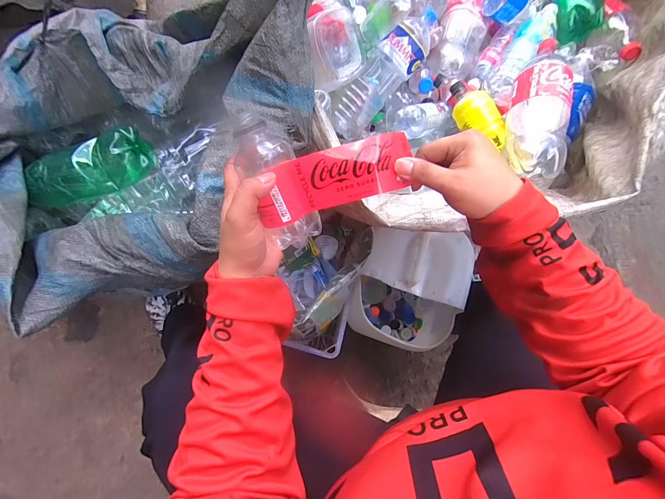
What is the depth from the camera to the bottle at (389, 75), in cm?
71.8
